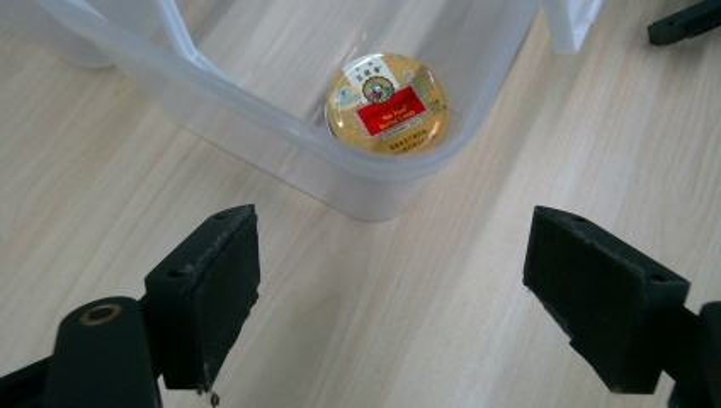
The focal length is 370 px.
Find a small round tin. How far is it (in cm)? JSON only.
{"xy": [386, 102], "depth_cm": 21.0}
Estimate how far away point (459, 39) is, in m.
0.255
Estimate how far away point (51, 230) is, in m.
0.209
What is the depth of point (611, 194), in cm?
22.9
